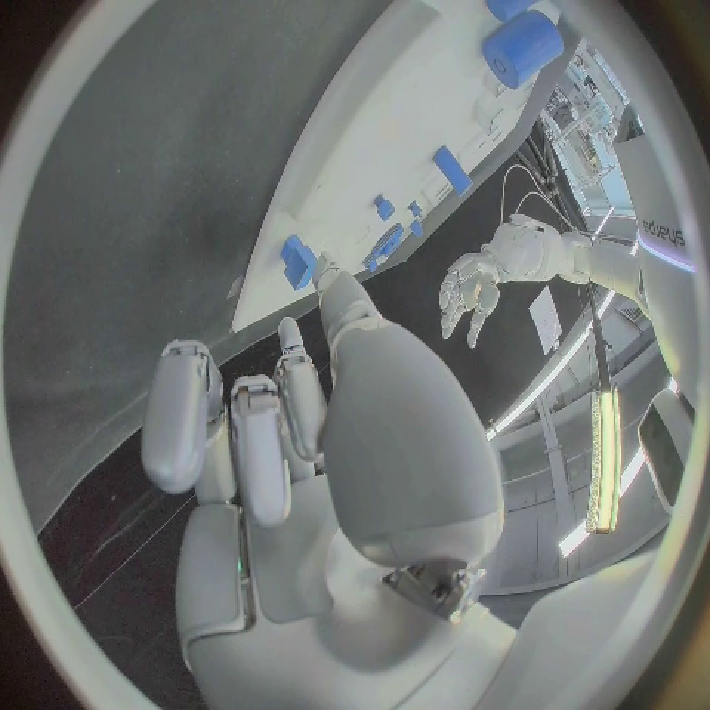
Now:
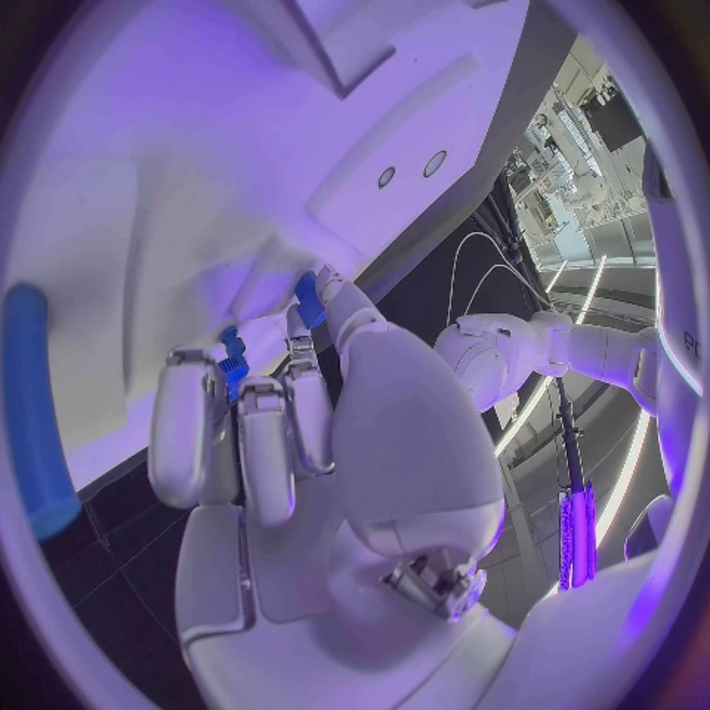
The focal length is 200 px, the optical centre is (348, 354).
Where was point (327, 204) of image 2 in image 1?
[460, 151]
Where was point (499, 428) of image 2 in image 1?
[542, 352]
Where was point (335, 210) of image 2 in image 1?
[461, 153]
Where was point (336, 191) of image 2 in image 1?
[464, 147]
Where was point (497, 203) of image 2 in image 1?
[536, 142]
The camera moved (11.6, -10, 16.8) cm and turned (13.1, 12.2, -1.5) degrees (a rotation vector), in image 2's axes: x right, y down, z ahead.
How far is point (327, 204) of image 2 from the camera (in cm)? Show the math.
Match in image 1: (460, 151)
Lens distortion: too large to triangulate
Estimated depth ≈ 8.9 cm
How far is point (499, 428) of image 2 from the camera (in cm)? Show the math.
Match in image 1: (542, 352)
Lens distortion: too large to triangulate
Estimated depth ≈ 99.3 cm
